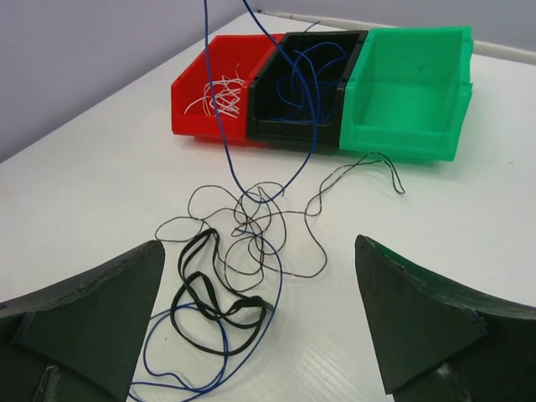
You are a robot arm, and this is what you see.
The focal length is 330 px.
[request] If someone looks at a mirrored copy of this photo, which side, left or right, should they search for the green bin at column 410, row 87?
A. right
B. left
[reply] B.
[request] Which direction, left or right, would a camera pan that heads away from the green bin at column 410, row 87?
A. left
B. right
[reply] A.
